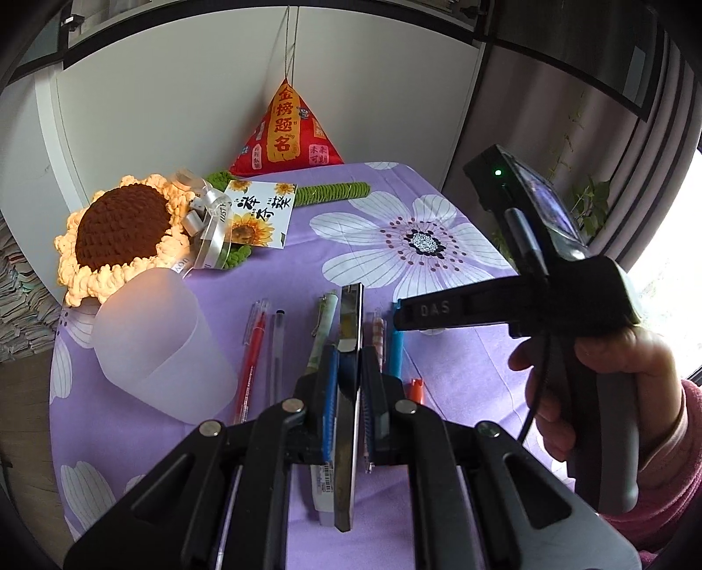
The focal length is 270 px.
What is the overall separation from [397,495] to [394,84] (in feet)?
2.455

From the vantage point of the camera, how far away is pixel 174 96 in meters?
0.337

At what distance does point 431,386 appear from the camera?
0.677 feet

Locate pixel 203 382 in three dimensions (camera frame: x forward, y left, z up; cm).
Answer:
(13.3, 8.7, -5.6)

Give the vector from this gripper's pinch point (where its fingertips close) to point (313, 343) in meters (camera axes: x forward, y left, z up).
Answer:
(0.086, 0.032, -0.013)

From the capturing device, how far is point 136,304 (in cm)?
12.4

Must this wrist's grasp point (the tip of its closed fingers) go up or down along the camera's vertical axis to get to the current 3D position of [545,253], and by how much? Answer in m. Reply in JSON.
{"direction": "up", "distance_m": 0.049}

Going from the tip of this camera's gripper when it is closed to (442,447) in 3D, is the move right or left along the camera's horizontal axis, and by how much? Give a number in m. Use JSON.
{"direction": "right", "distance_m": 0.024}

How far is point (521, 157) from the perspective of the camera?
1.962ft

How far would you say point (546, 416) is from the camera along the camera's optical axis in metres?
0.100

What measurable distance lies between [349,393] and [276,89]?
1.897 ft

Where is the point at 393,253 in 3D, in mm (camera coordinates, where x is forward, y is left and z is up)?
(304, -46, 38)

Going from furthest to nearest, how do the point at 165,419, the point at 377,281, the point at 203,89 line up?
the point at 203,89 > the point at 377,281 > the point at 165,419

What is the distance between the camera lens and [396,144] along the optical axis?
2.209 feet

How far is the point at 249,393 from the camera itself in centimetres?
18.3

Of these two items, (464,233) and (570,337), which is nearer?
(570,337)

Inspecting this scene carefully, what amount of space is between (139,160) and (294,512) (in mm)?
646

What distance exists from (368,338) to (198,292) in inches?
6.66

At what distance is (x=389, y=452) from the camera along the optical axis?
0.222ft

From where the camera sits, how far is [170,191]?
0.259 metres

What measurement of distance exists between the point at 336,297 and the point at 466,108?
777mm

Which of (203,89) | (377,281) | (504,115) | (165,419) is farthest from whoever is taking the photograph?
(504,115)

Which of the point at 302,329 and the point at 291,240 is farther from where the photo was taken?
the point at 291,240

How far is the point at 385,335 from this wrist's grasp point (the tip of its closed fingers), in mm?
107

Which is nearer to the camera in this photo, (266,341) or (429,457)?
(429,457)

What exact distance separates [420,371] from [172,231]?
0.282m

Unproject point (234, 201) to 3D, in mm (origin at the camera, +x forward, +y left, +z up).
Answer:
(281, 137, 99)
